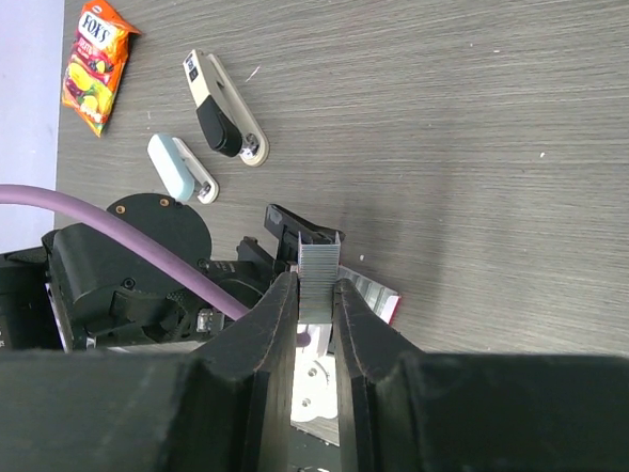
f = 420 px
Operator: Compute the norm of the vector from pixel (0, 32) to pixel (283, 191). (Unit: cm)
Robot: 58.2
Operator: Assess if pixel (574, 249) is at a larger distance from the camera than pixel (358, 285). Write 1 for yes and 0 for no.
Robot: 0
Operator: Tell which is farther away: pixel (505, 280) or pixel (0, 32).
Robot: pixel (0, 32)
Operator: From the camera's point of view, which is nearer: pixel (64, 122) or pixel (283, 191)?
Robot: pixel (283, 191)
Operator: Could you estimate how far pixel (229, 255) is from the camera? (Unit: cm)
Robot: 48.9
